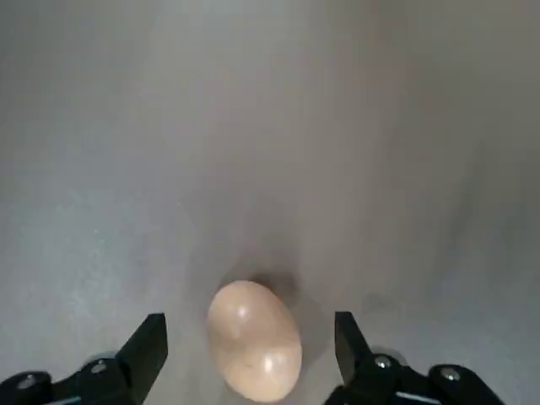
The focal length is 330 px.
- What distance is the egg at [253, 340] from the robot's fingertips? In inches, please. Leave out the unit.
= 0.5
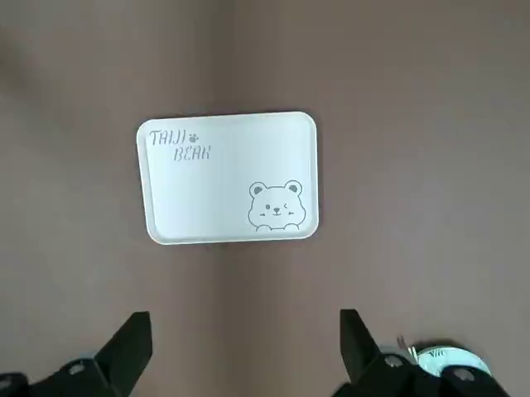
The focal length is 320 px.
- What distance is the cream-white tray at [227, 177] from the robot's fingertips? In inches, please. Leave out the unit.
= 16.6
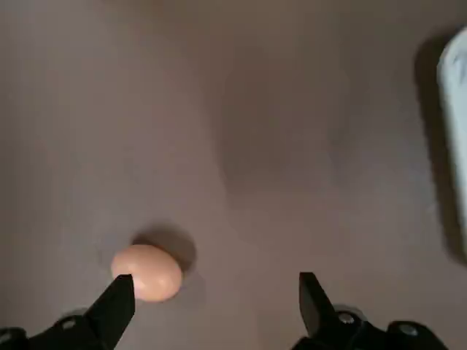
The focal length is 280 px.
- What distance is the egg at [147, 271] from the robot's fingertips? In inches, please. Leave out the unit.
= 3.6
